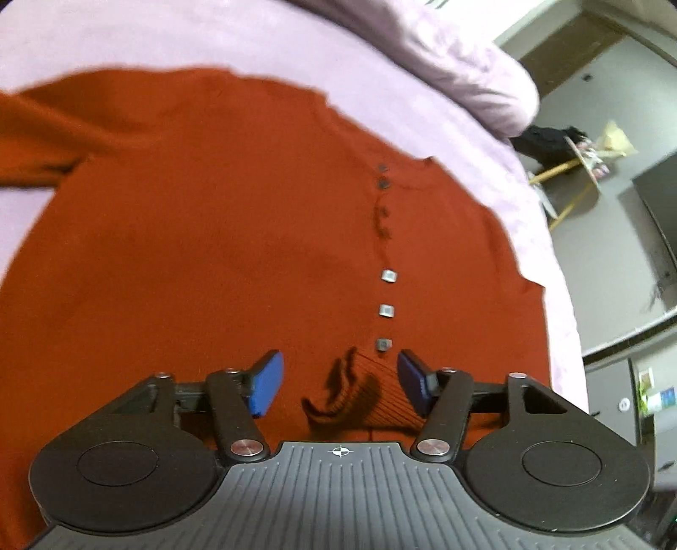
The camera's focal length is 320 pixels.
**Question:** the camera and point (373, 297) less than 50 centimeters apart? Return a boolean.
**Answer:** True

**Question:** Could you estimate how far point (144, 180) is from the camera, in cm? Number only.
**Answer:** 16.7

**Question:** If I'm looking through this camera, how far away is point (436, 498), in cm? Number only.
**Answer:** 4.5

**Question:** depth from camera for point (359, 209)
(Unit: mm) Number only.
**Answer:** 266

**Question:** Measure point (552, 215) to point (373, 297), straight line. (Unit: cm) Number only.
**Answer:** 217.0

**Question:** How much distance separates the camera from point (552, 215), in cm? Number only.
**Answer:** 177.3

